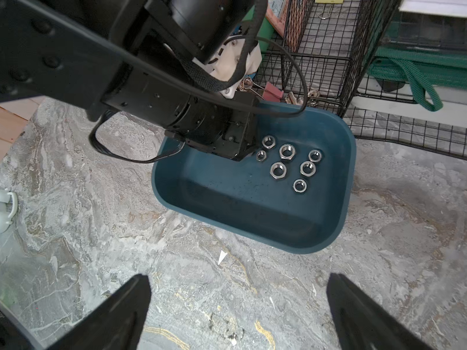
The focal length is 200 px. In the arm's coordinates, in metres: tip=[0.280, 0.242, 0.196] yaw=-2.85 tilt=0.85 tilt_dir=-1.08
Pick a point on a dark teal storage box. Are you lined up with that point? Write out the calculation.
Dark teal storage box: pixel (244, 209)
Where the gripper would land, going straight down: (271, 264)
Error right in the image ≈ -0.038 m
Error up in the image ≈ 0.070 m
Image right, in the arm's axes = (cos(yaw), sin(yaw)) = (cos(-2.85), sin(-2.85)) = (-0.958, -0.287)
Image up, in the arm's axes = (-sin(yaw), cos(yaw)) = (0.287, -0.958)
Move = error right × image right + error up × image up = -0.038 × (-0.958, -0.287) + 0.070 × (0.287, -0.958) = (0.056, -0.056) m
Target = tip + move = (0.280, 0.242) + (0.056, -0.056) = (0.336, 0.186) m
Distance to move = √(0.056² + (-0.056)²) = 0.079 m
Lined up (within 0.02 m)? 0.079 ≥ 0.02, so no
